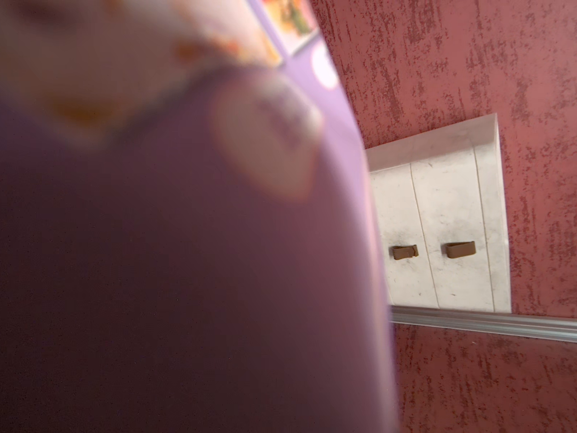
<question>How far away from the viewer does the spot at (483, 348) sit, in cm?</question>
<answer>58.3 centimetres</answer>
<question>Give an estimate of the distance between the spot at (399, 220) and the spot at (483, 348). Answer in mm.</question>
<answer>421 millimetres</answer>
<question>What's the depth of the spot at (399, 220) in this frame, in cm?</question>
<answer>41.0 centimetres</answer>
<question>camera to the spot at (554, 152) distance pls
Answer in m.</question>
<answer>0.451 metres</answer>
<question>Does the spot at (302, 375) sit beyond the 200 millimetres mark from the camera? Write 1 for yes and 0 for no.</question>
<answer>0</answer>
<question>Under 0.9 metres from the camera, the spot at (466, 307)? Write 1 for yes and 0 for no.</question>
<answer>1</answer>
